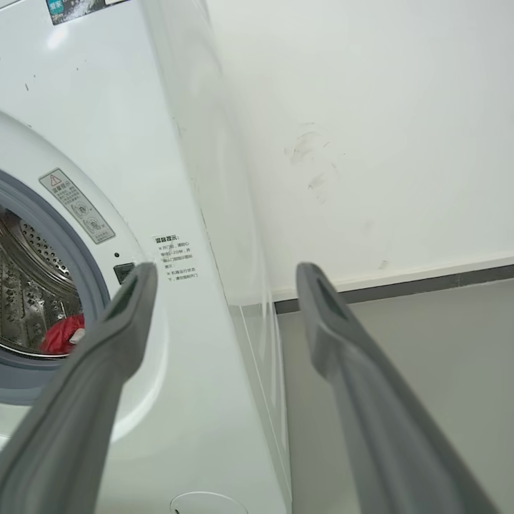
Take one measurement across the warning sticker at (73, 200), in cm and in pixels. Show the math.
Physical size: about 8.2 cm
Endpoints: (48, 173), (108, 239)
Size in pixels = sqrt((108 - 48)^2 + (239 - 173)^2) = 89 px
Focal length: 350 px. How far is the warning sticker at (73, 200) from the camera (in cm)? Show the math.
Distance from the camera = focal length * physical size / size in pixels = 350 * 8.2 / 89 = 32.2 cm
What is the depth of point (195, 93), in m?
0.376
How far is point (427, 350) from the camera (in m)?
0.803
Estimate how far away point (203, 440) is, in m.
0.443
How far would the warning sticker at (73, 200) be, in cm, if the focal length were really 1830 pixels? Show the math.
Distance from the camera = focal length * physical size / size in pixels = 1830 * 8.2 / 89 = 168.6 cm
